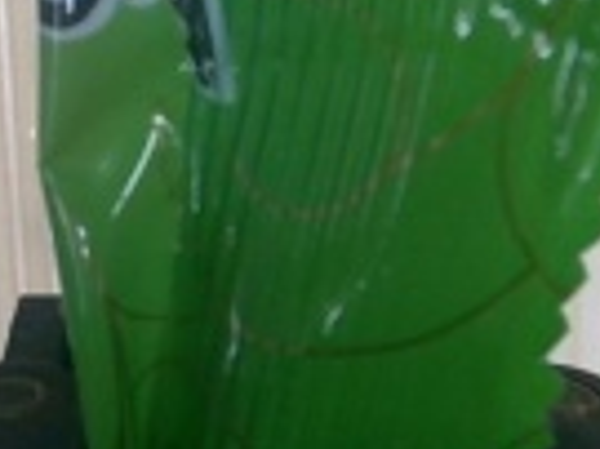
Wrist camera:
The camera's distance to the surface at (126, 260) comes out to 6.3 centimetres.
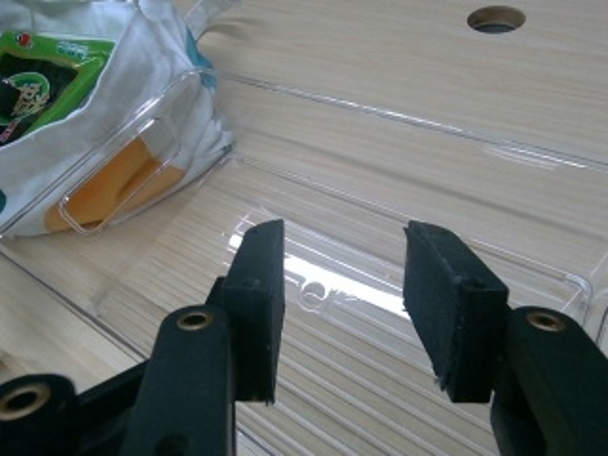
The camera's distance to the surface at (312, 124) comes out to 33.1 centimetres.
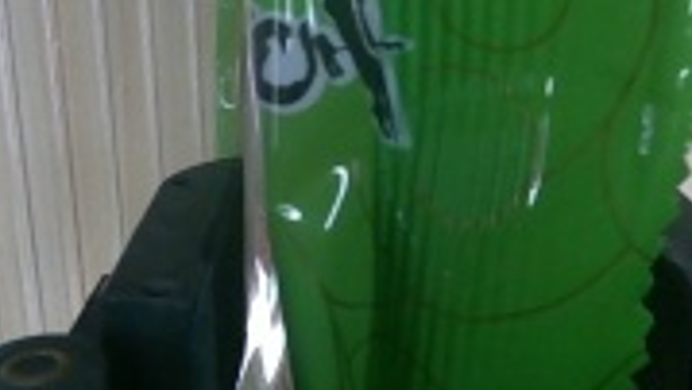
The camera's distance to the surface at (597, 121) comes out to 5.0 centimetres.
